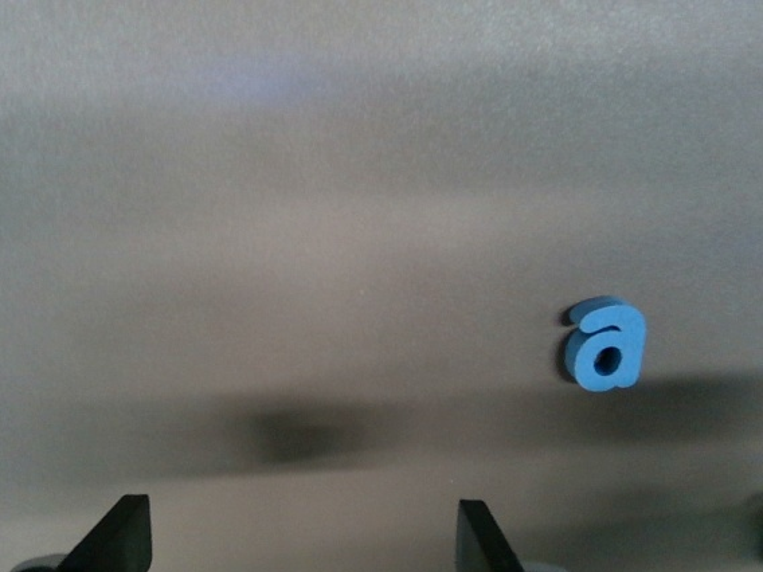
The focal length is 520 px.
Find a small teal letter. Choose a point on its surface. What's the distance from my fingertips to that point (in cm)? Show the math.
Where the fingertips would meet: pixel (304, 524), depth ≈ 16.4 cm
Small teal letter: pixel (606, 343), depth ≈ 17.5 cm
Ahead = object depth - fingertip depth = 17.5 - 16.4 = 1.1 cm
Right of the fingertips ≈ 10.1 cm
Down from the fingertips ≈ -5.7 cm
Distance = √(ahead² + right² + down²) = √(1.1² + 10.1² + (-5.7)²) = 11.6 cm
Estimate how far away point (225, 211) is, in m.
0.155
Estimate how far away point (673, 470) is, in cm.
21.3
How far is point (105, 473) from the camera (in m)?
0.193
